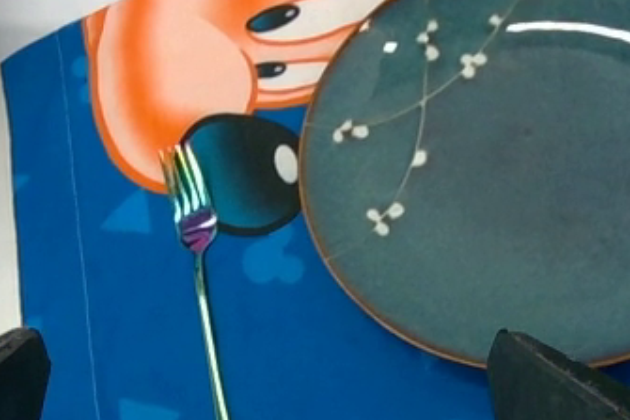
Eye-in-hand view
The plate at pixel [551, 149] on the left side of the tool? Write 1 for yes and 0 for no.
0

Range to the plate, in centimetres? Just the number.
34.2

